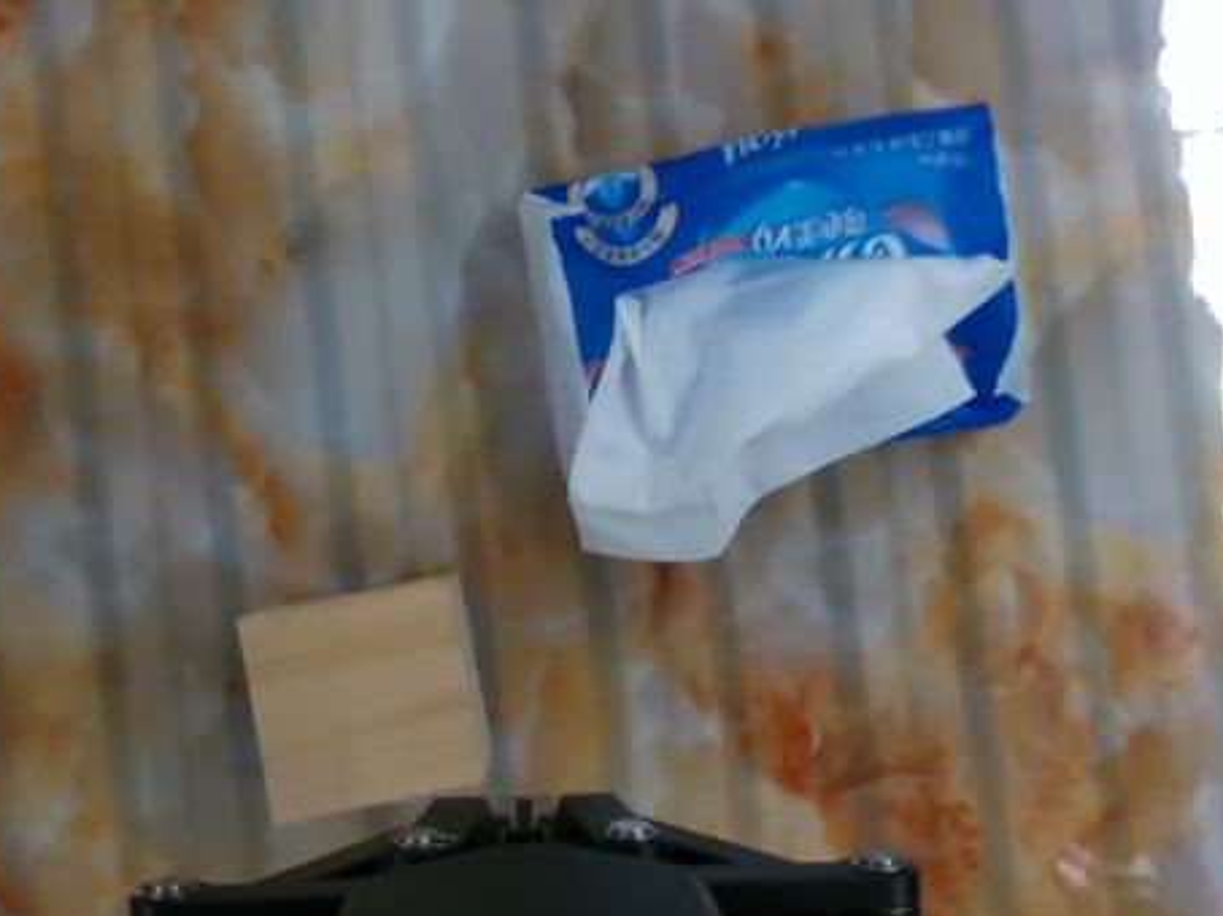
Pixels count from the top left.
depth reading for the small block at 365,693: 14 inches
